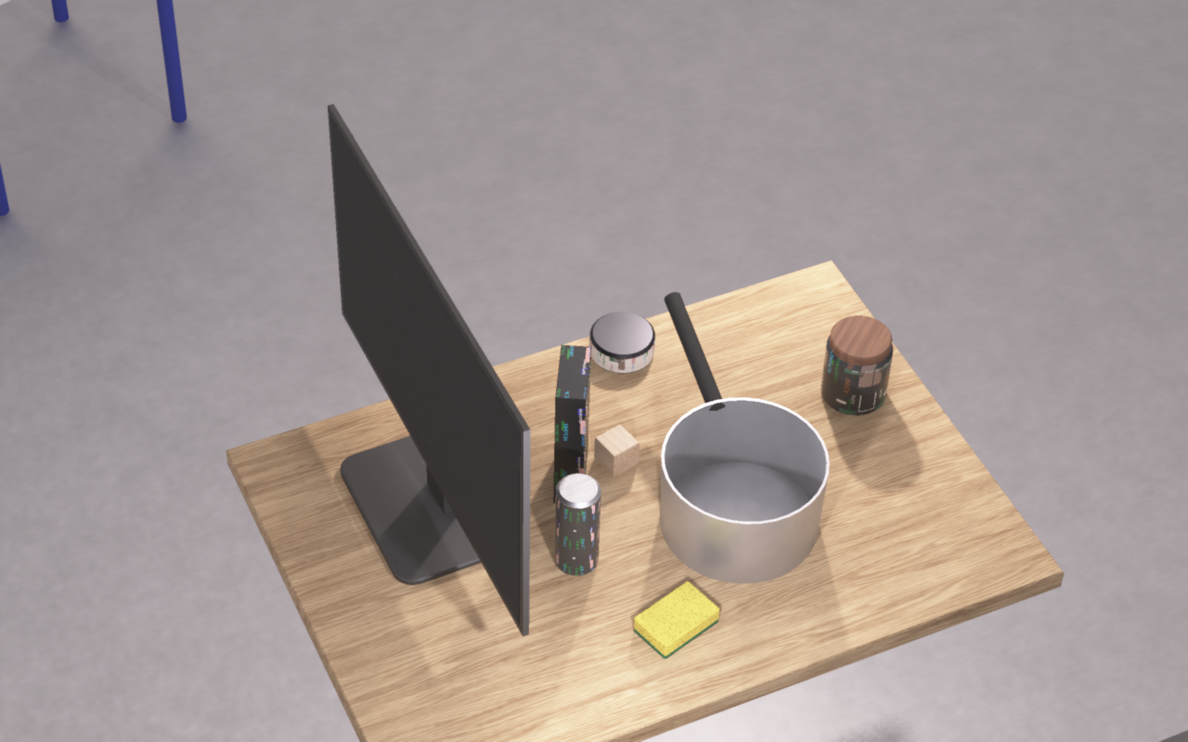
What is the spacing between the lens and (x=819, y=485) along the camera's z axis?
3060 mm

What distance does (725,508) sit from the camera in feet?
10.18

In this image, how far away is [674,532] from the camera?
3027 millimetres

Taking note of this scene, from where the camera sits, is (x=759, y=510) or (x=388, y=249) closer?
(x=388, y=249)

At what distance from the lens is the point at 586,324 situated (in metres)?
4.27

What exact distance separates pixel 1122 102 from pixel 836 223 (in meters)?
0.65

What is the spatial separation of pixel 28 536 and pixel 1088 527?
5.440 feet

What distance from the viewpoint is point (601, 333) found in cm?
326.0

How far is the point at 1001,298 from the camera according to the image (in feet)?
14.22

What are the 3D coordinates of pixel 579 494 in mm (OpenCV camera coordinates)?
(-17, 144, 2941)

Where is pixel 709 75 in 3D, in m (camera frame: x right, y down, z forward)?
(0.216, -0.552, 4.723)

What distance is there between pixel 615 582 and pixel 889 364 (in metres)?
0.46

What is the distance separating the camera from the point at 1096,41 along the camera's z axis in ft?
15.81

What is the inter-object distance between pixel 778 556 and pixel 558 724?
13.39 inches

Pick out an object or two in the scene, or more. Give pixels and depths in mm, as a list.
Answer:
- can [622, 342]: 3249 mm
- monitor [439, 397]: 2891 mm

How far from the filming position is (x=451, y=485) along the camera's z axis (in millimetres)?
2962

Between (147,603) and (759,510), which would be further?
(147,603)

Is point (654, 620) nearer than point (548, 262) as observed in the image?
Yes
